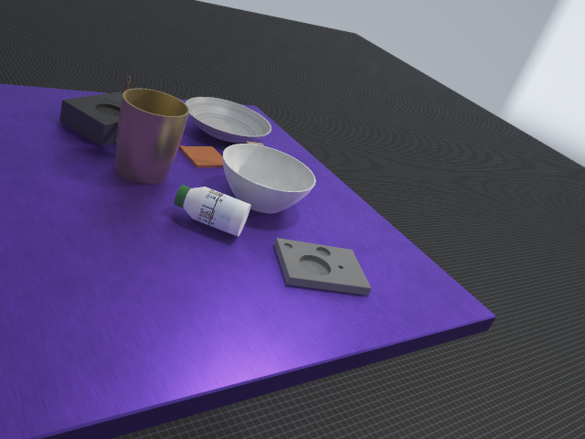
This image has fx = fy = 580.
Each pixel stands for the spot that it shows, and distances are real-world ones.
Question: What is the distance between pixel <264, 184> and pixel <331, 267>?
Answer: Approximately 22.5 centimeters

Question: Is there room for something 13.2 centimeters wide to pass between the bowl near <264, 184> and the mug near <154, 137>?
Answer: No

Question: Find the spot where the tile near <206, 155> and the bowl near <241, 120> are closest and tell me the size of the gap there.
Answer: Approximately 2.5 centimeters

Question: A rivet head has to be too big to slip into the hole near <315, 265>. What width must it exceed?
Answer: Approximately 4.4 centimeters

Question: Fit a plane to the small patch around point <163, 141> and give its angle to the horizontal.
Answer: Approximately 87 deg

